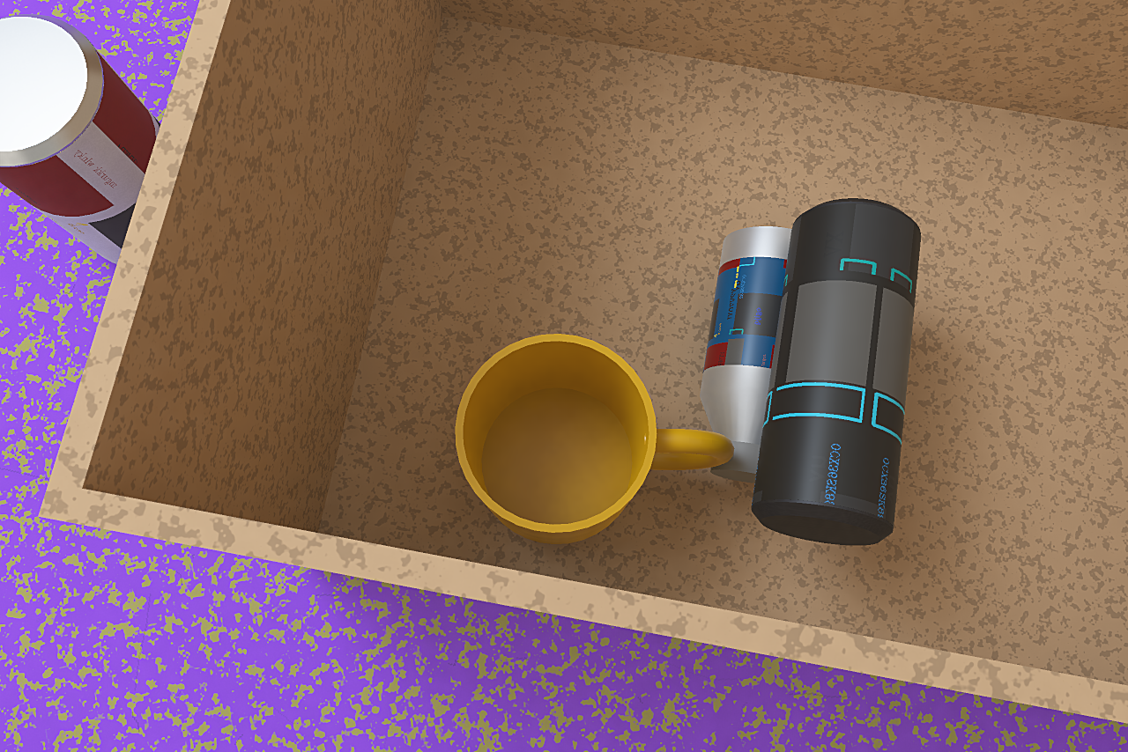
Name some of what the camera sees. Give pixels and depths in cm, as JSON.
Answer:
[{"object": "can", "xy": [839, 375], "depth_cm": 34.5}]

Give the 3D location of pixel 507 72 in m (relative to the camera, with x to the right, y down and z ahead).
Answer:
(-0.030, -0.162, 0.488)

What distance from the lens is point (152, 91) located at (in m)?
0.49

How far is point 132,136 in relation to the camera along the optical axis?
1.259 feet

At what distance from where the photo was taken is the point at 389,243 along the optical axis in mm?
465

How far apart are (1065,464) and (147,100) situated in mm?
502

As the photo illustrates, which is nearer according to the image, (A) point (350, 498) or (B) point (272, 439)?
(B) point (272, 439)

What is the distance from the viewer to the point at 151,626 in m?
0.42

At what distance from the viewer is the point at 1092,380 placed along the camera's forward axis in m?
0.45

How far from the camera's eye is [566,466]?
0.44m

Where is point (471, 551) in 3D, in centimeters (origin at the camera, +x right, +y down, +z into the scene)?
(-4.3, 8.3, 43.0)

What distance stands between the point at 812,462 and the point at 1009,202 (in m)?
0.23

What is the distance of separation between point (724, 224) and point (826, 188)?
2.24 inches

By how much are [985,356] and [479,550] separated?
0.871 feet

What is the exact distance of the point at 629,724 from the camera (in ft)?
1.36

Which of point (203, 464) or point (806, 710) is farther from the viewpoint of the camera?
point (806, 710)

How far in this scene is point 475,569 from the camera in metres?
0.22

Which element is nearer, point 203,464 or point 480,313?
point 203,464
